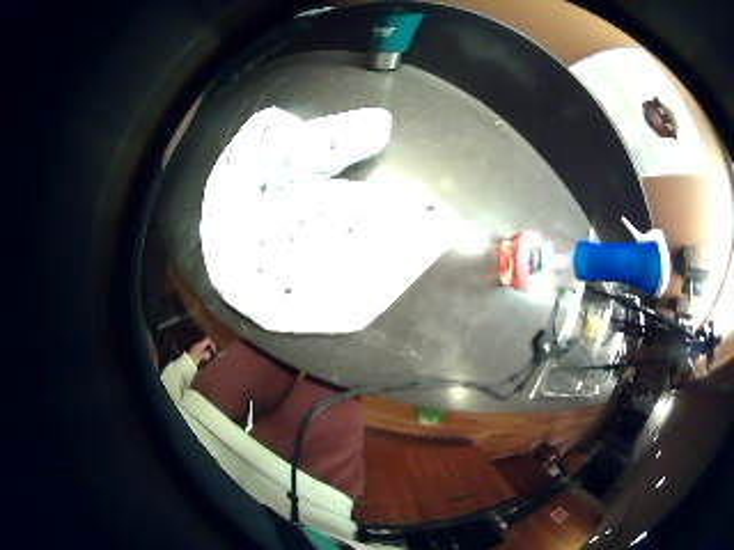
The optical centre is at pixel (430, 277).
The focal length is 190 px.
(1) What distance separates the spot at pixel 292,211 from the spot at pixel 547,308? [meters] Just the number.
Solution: 0.519
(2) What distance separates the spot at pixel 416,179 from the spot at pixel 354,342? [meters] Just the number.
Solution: 0.270
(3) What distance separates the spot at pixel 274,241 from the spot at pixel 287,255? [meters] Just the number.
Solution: 0.034
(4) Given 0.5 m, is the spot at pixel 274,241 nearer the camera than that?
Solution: Yes
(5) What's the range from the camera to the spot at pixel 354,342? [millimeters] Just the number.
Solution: 248
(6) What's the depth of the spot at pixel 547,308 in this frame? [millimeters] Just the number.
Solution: 370
